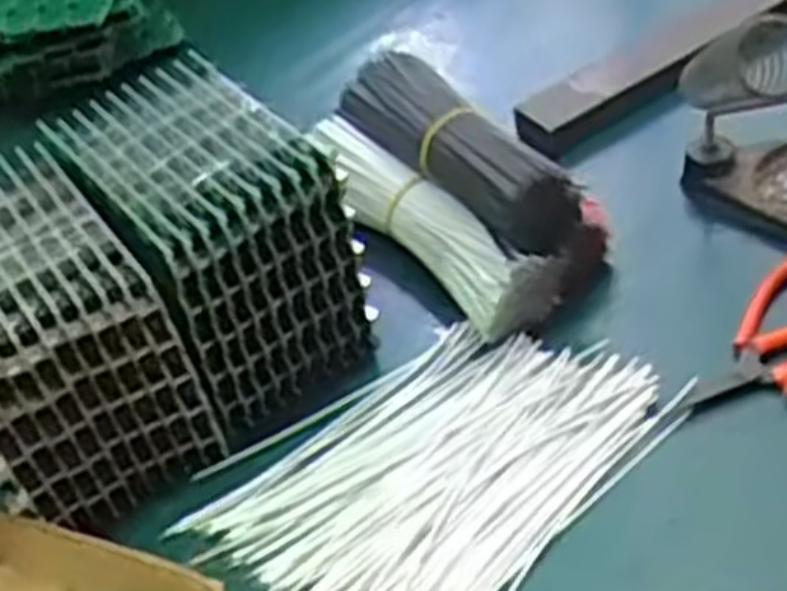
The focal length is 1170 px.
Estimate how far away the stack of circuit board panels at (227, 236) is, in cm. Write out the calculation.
Opposite edges: (137, 70), (334, 378)
Physical size ≈ 15.1 cm
Apparent size = √((334 − 137)² + (378 − 70)²) = 366 px
Depth = focal length × physical size / apparent size = 1170 × 15.1 / 366 = 48.3 cm
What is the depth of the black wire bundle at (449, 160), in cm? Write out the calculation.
Opposite edges: (359, 69), (571, 234)
Physical size ≈ 11.6 cm
Apparent size = √((571 − 359)² + (234 − 69)²) = 269 px
Depth = focal length × physical size / apparent size = 1170 × 11.6 / 269 = 50.5 cm
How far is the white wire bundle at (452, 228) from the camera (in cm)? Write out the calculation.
Opposite edges: (308, 136), (559, 297)
Physical size ≈ 13.2 cm
Apparent size = √((559 − 308)² + (297 − 136)²) = 298 px
Depth = focal length × physical size / apparent size = 1170 × 13.2 / 298 = 51.8 cm
